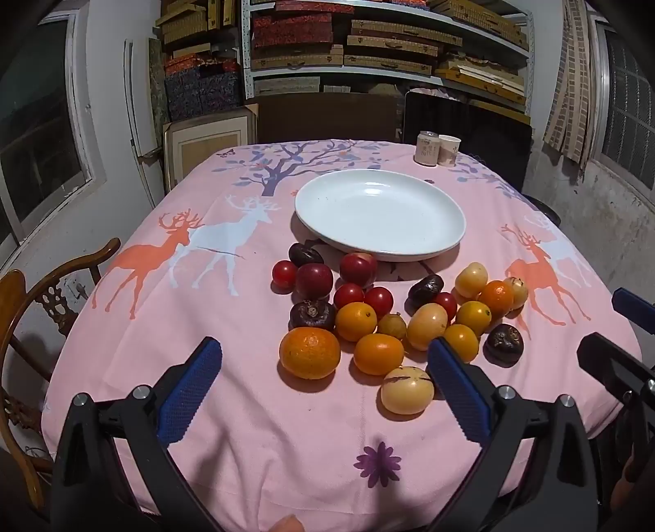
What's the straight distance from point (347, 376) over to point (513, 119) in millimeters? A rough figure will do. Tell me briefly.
Somewhere around 1866 mm.
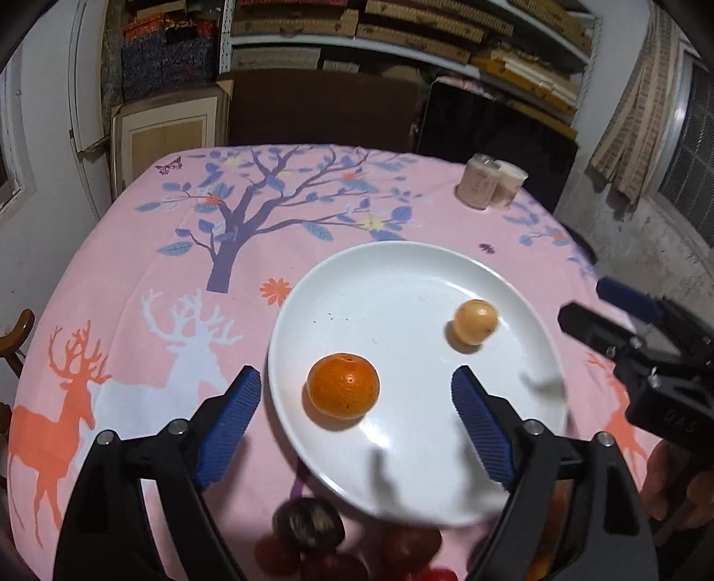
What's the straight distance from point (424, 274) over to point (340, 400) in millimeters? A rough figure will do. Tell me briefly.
Somewhere around 174 mm.
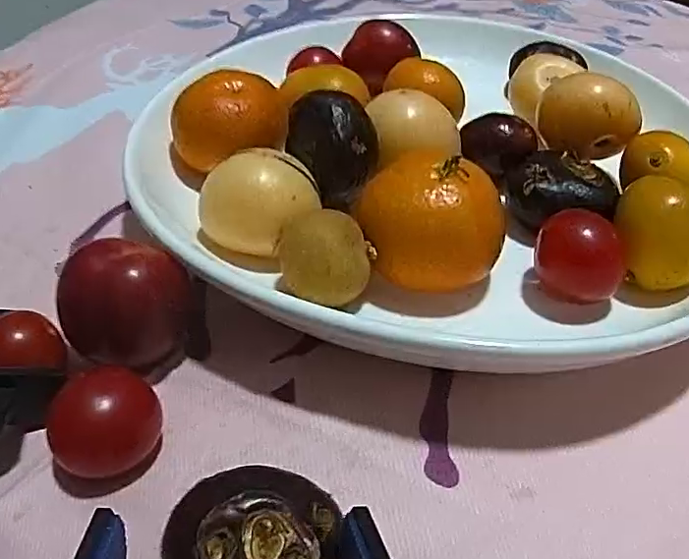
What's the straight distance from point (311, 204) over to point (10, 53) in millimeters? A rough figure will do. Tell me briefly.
Somewhere around 387 mm.
